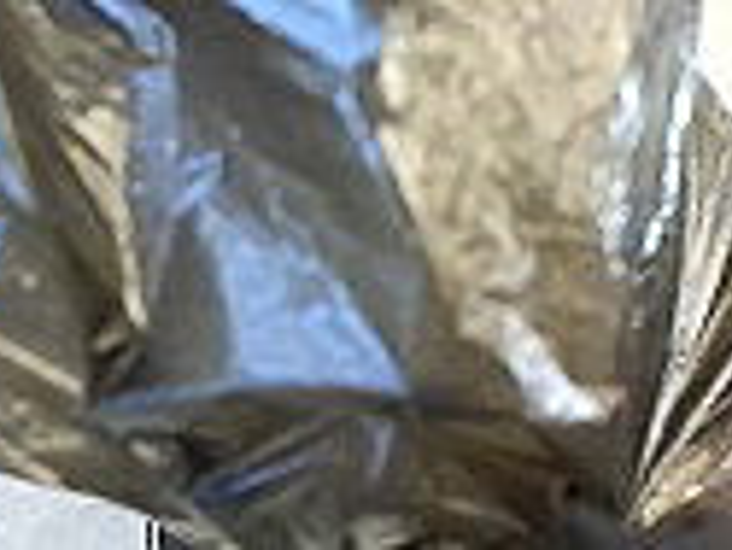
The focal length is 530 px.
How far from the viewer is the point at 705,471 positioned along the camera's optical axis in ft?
0.381

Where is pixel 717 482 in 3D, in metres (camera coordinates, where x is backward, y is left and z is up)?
(-0.116, -0.081, -0.048)

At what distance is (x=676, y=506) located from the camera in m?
0.112

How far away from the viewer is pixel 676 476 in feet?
0.372

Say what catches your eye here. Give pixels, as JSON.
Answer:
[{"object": "trash bag", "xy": [266, 307]}]

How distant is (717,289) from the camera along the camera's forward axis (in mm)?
114

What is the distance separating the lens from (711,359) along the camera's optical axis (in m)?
0.114

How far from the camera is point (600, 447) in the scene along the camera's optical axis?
120 millimetres

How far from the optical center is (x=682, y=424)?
11.2 cm

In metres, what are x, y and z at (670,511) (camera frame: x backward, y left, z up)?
(-0.112, -0.067, -0.052)

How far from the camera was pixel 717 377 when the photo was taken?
11.5cm
